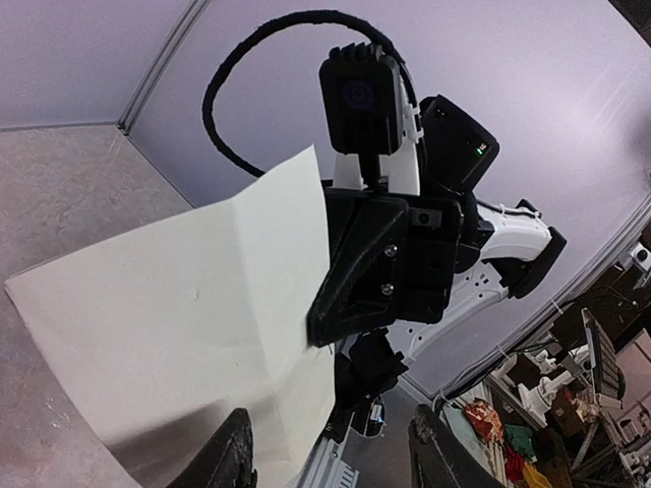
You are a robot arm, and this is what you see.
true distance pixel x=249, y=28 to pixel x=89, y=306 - 778 mm.
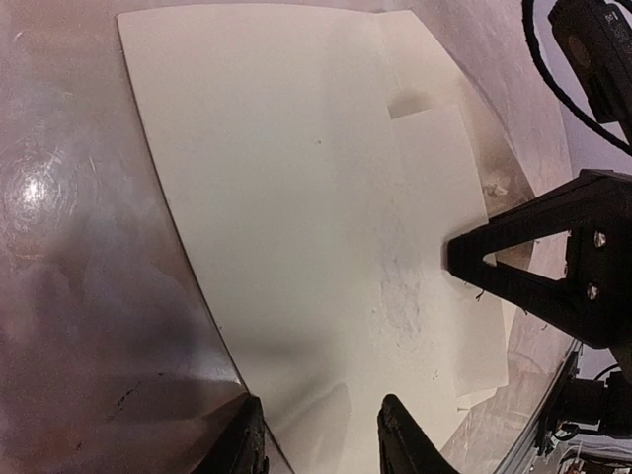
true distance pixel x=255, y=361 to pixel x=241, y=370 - 5 mm.
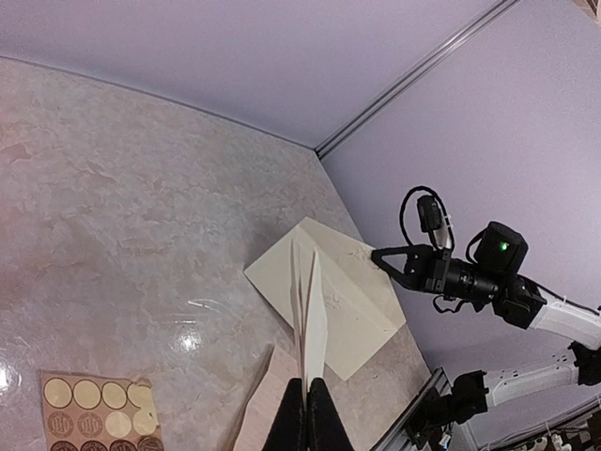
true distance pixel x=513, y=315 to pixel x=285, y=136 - 719 mm.
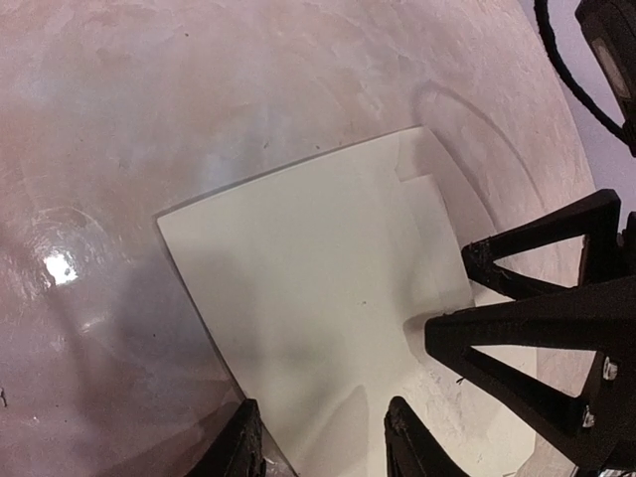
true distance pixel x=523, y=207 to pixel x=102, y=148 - 236 mm.
